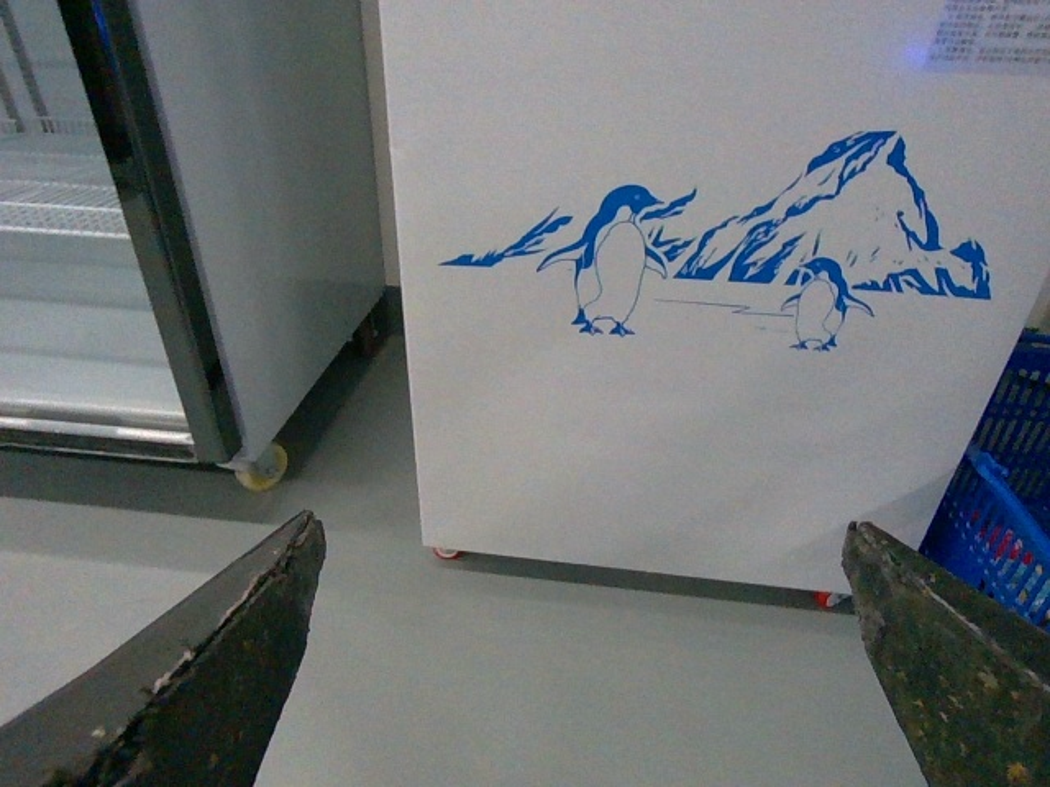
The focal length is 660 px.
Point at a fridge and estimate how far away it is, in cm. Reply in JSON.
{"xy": [724, 245], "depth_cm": 50.0}
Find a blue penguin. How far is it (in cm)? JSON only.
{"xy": [822, 304], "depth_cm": 51.3}
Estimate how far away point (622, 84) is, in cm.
45.8
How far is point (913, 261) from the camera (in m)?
0.49
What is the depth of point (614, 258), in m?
0.52
